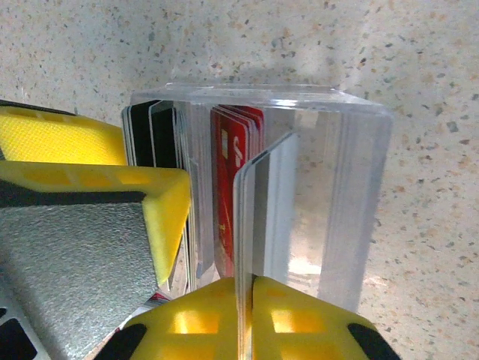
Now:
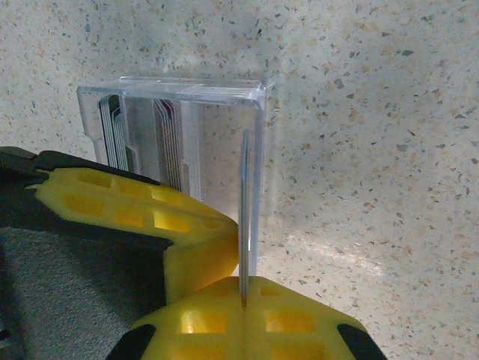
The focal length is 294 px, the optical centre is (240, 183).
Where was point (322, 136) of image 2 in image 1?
[421, 181]
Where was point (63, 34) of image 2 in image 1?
[122, 40]
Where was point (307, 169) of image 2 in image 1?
[396, 214]
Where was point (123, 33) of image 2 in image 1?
[194, 46]
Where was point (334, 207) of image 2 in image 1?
[422, 256]
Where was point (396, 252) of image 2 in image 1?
out of view
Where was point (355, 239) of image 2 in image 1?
[443, 292]
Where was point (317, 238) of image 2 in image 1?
[396, 286]
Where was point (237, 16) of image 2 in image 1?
[338, 41]
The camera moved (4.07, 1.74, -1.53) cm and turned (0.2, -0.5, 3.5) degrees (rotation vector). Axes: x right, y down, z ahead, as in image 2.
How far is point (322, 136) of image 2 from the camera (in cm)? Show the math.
In image 1: (421, 181)
Lens distortion: small
With the camera's turn undone = (421, 181) rotated by (-0.2, 0.5, -3.5) degrees = (424, 171)
Disparity in x = 424 − 322 = 102 px
Pixels from centre = 424 − 240 = 184 px
Depth = (focal length × move right − pixels from centre × move ahead) / disparity = (294 × 4.07 − 184 × (-1.53)) / 102 = (1196.58 − (-281.52)) / 102 = 1478.1 / 102 = 14.5 cm
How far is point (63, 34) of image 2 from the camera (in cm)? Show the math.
In image 1: (122, 40)
Lens distortion: small
With the camera's turn undone = (122, 40) rotated by (-0.2, 0.5, -3.5) degrees = (117, 49)
Disparity in x = 117 − 63 = 54 px
Pixels from centre = 117 − 240 = -123 px
Depth = (focal length × move right − pixels from centre × move ahead) / disparity = (294 × 4.07 − (-123) × (-1.53)) / 54 = (1196.58 − 188.19) / 54 = 1008.39 / 54 = 18.7 cm
